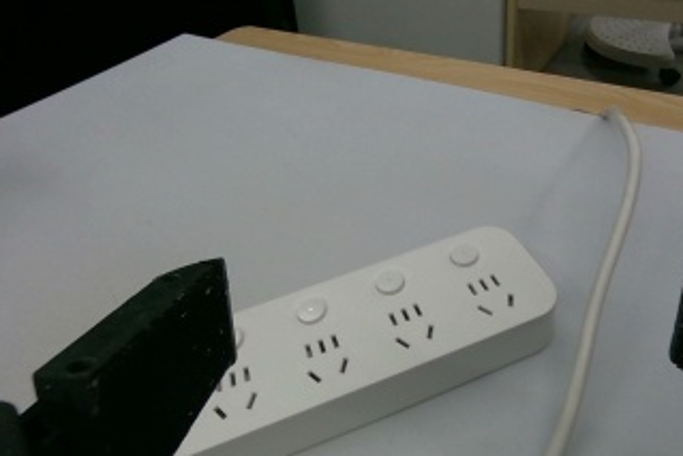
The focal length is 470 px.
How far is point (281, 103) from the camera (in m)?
0.467
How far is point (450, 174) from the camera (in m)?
0.352
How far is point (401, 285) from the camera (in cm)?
23.7
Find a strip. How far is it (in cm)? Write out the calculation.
Pixel: (382, 332)
Edge pixels: (319, 286), (373, 421)
Size in pixels = sqrt((373 - 319)^2 + (421 - 286)^2) = 145 px
Real size: about 7.2 cm
Depth = focal length * real size / size in pixels = 470 * 7.2 / 145 = 23.3 cm
